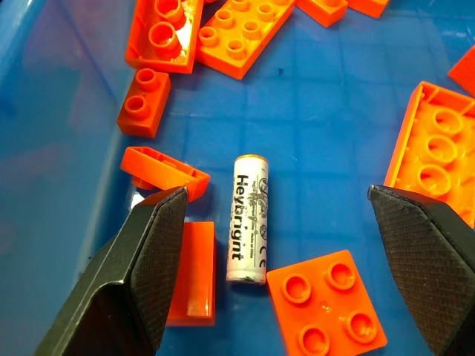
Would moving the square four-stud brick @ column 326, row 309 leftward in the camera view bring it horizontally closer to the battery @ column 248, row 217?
yes

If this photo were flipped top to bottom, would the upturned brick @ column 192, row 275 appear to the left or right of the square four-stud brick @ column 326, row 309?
left

